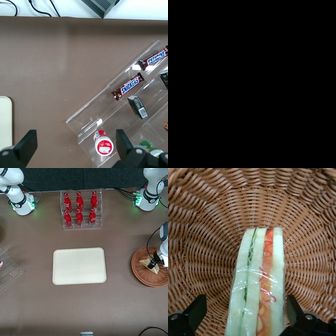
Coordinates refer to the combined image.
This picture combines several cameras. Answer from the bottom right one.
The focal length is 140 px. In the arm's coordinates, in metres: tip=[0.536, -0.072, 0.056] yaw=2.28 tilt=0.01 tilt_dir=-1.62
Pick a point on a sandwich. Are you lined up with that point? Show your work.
Sandwich: pixel (257, 286)
Where the gripper would land: (247, 296)
Gap right in the picture ≈ 0.012 m
Gap up in the picture ≈ 0.024 m
Picture right, in the arm's axes = (cos(yaw), sin(yaw)) = (cos(2.28), sin(2.28)) = (-0.651, 0.759)
Picture up, in the arm's axes = (-sin(yaw), cos(yaw)) = (-0.759, -0.651)
Move = gap right × picture right + gap up × picture up = 0.012 × (-0.651, 0.759) + 0.024 × (-0.759, -0.651) = (-0.026, -0.007) m
New position = tip + move = (0.536, -0.072) + (-0.026, -0.007) = (0.510, -0.079) m
Length of the move = √((-0.026)² + (-0.007)²) = 0.027 m
Lined up (within 0.02 m)? 0.027 ≥ 0.02, so no
